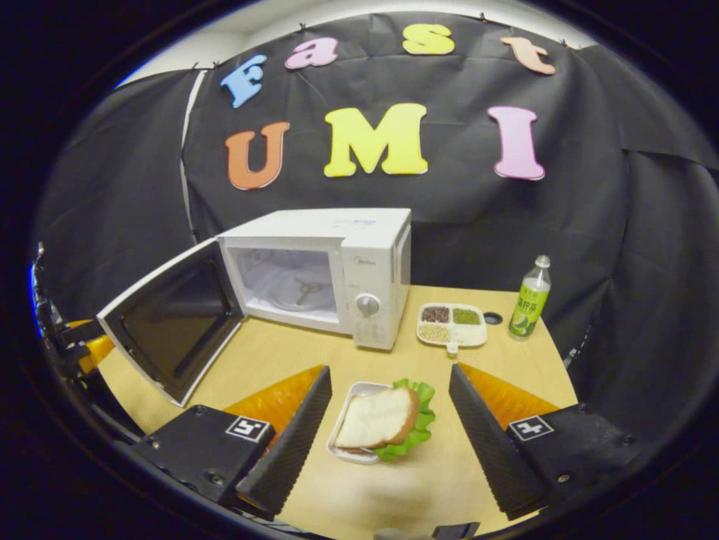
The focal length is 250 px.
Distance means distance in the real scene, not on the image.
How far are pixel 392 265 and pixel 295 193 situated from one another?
59.1cm

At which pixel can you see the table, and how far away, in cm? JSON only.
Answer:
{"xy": [260, 352], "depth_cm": 46.1}

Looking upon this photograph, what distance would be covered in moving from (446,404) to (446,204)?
24.72 inches

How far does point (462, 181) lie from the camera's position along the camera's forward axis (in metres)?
0.644

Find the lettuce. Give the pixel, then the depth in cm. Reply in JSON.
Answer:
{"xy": [425, 397], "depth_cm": 21.6}

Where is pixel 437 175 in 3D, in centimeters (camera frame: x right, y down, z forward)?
(23.7, -34.1, 67.0)

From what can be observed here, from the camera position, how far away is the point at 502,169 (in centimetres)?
57.4

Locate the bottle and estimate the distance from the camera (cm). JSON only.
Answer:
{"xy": [529, 304], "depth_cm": 37.5}

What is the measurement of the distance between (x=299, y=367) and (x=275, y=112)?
0.939 metres

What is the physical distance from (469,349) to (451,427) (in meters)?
0.201

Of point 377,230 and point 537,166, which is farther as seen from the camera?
point 537,166

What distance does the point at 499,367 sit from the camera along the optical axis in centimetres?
35.6

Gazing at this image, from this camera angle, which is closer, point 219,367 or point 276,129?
point 219,367

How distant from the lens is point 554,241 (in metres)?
0.575

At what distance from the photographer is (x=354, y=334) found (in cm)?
44.7

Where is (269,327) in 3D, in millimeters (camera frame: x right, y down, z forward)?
(-227, 159, 551)

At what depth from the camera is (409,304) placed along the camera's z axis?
609mm

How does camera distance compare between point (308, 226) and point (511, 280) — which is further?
point (511, 280)

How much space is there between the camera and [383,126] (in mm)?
666

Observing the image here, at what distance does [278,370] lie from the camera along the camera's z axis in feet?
1.348

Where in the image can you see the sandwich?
[383,416]
